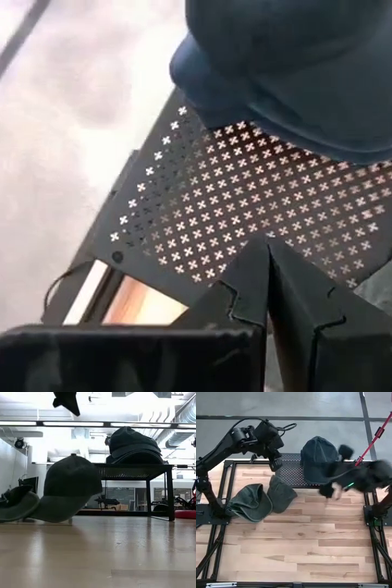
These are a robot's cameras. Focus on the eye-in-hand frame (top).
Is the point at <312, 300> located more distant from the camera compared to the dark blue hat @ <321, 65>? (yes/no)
No

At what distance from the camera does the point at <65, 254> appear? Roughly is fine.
135 centimetres

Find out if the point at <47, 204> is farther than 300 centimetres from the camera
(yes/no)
No

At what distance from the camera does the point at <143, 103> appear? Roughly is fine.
147 centimetres

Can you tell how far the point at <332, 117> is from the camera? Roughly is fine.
25 centimetres

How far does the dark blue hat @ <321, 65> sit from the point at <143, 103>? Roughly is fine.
131 centimetres

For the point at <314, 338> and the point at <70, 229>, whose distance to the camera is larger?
The point at <70, 229>

